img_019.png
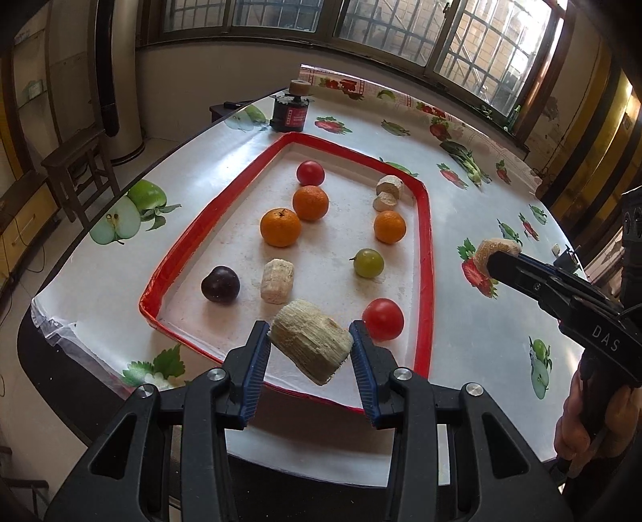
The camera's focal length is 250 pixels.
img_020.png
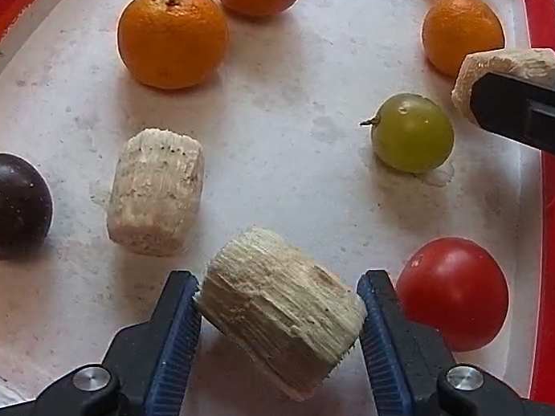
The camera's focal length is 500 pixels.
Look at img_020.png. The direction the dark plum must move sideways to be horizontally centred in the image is right.
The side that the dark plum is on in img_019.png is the left.
